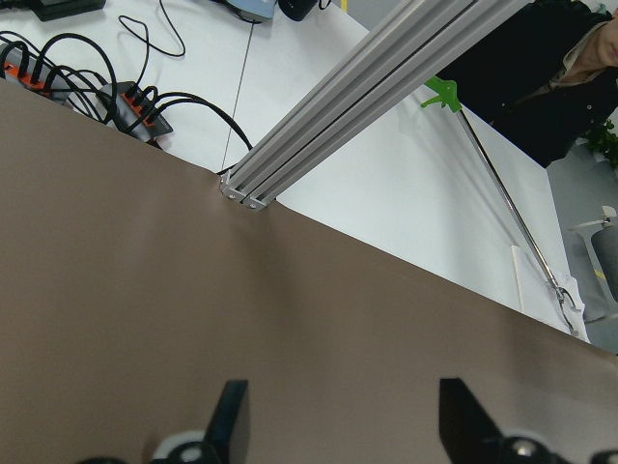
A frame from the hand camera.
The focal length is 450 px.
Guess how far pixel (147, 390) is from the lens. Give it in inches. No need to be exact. 18
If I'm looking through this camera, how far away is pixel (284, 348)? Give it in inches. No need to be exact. 24
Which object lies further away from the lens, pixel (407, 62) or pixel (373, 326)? pixel (373, 326)
